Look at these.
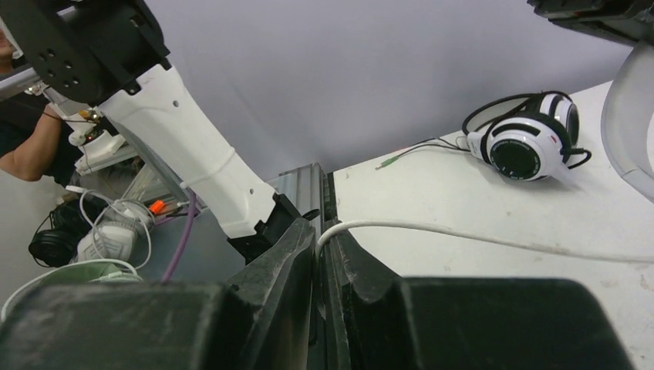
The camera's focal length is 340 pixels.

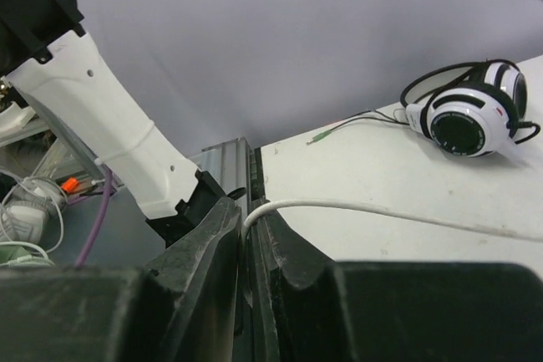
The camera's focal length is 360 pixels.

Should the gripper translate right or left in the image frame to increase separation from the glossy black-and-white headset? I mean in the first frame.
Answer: left
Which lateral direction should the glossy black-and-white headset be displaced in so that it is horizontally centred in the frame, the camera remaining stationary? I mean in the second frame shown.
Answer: left
